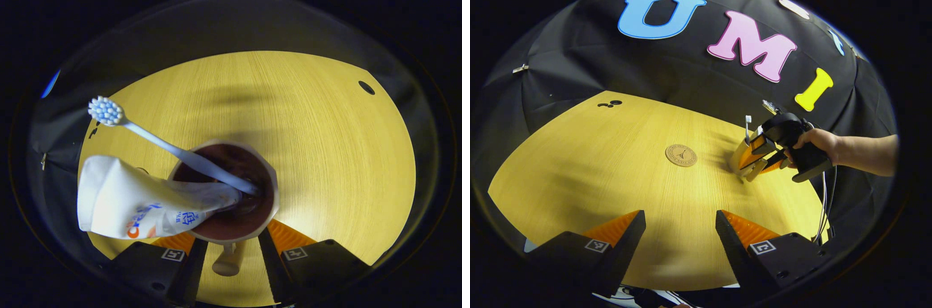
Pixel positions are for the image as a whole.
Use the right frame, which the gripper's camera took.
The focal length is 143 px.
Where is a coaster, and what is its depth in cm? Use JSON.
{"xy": [680, 155], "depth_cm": 38.3}
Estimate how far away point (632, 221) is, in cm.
11.5
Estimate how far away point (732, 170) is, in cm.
39.8
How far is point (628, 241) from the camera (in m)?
0.084
